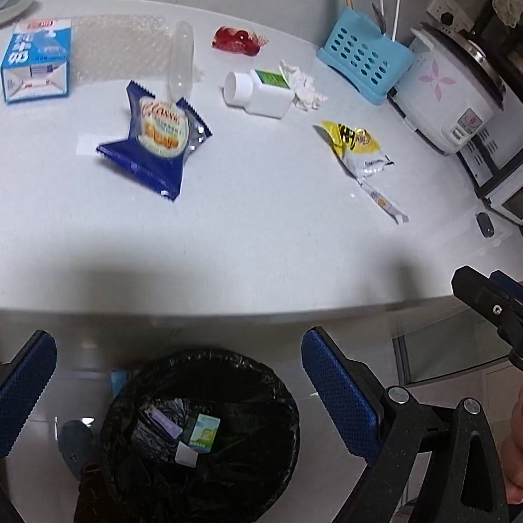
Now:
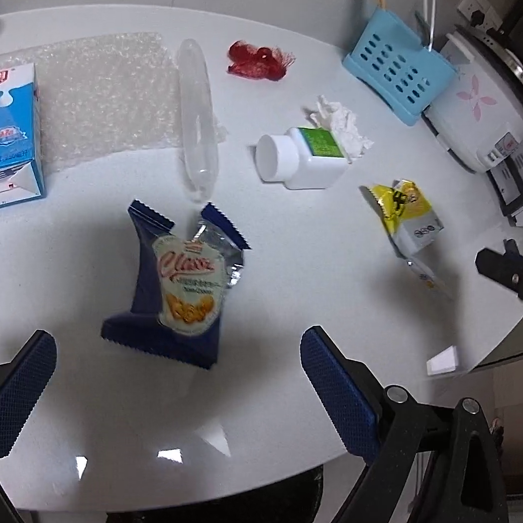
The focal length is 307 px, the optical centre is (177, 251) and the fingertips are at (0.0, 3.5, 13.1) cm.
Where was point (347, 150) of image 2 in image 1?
[301, 97]
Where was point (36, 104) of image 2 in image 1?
[71, 42]
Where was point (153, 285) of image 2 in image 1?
[137, 121]
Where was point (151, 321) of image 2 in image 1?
[133, 141]
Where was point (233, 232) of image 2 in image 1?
[199, 120]
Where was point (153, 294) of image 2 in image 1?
[136, 126]
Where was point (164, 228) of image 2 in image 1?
[148, 95]
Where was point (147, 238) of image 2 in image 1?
[136, 98]
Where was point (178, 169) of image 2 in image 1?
[165, 90]
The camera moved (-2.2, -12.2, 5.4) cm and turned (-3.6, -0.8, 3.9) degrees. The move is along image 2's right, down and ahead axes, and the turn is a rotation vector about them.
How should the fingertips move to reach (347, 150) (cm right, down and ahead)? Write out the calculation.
In image 1: (301, 97)
Lens distortion: too large to triangulate
Estimated depth: about 25.5 cm
Right of the camera: about 16.6 cm
Down from the camera: about -9.9 cm
From the fingertips = (right, down, depth) - fingertips = (16.6, -9.9, 25.5) - (0.0, 3.5, 13.1) = (16.6, -13.4, 12.4) cm
Between the fingers? no
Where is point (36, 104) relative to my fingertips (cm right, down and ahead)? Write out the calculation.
In image 1: (71, 42)
Lens distortion: too large to triangulate
Estimated depth: about 19.4 cm
Right of the camera: about -10.6 cm
Down from the camera: about -11.0 cm
From the fingertips = (right, down, depth) - fingertips = (-10.6, -11.0, 19.4) - (0.0, 3.5, 13.1) = (-10.6, -14.5, 6.3) cm
Between the fingers? no
